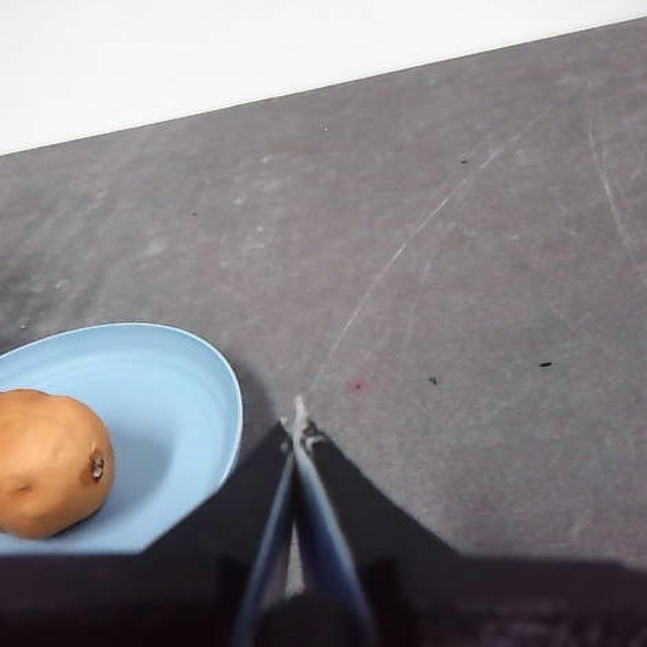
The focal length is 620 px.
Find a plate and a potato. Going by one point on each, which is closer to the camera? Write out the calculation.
Plate: pixel (168, 386), depth ≈ 33.1 cm
Potato: pixel (17, 459), depth ≈ 23.9 cm
Depths: 23.9 < 33.1
Answer: potato
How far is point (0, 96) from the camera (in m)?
0.767
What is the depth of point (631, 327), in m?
0.301
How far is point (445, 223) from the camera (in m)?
0.419
